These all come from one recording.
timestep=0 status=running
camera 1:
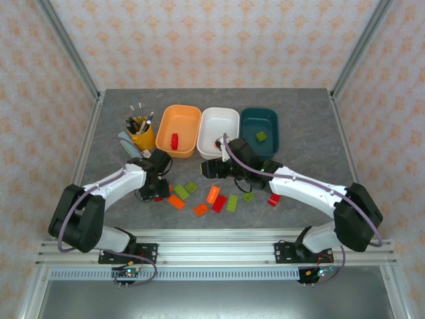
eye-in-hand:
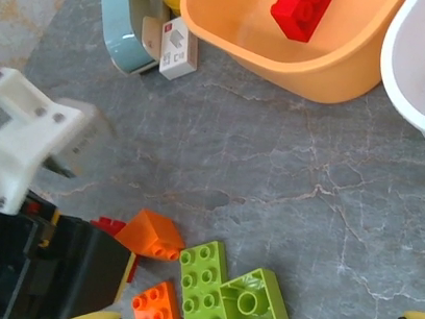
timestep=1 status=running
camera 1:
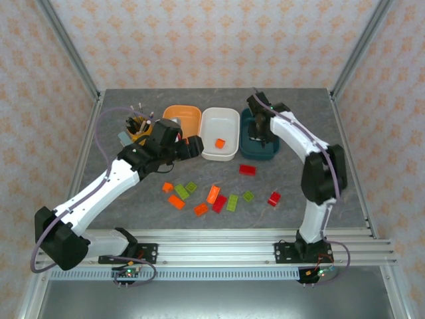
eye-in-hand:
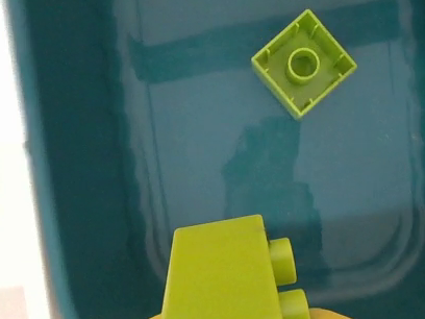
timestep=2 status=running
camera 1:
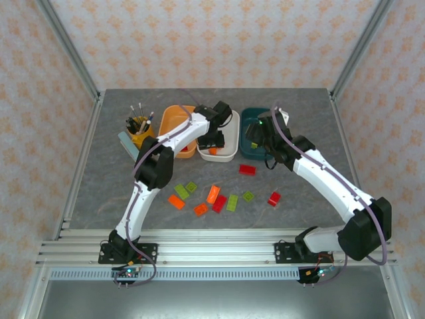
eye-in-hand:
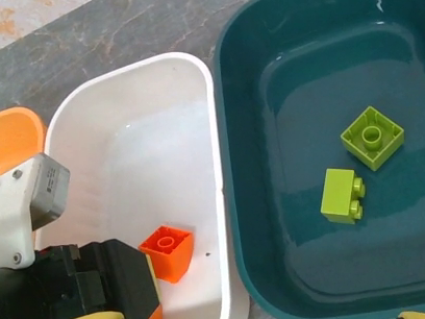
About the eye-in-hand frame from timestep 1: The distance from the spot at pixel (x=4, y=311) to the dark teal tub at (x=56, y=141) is 0.120m.
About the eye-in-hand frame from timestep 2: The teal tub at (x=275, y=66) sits 0.356m from the camera.
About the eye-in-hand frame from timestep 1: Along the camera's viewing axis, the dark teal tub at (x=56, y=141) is 0.149m out.
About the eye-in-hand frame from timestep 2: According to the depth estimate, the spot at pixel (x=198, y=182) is 0.359m from the camera.
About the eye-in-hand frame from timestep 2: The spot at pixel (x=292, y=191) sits 0.315m from the camera.
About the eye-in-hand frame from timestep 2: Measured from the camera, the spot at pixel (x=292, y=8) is 0.322m away.
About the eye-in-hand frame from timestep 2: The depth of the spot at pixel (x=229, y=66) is 0.322m.
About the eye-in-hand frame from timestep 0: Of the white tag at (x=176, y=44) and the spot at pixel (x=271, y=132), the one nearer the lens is the spot at pixel (x=271, y=132).
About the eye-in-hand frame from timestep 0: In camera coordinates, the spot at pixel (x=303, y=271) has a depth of 0.245m.
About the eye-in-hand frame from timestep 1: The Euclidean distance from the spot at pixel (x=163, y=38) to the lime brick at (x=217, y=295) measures 0.155m.
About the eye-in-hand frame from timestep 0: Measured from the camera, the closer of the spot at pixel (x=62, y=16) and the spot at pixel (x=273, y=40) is the spot at pixel (x=273, y=40).
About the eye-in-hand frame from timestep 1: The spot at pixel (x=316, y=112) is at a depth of 0.189m.
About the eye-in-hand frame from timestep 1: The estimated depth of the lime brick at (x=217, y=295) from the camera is 0.067m.
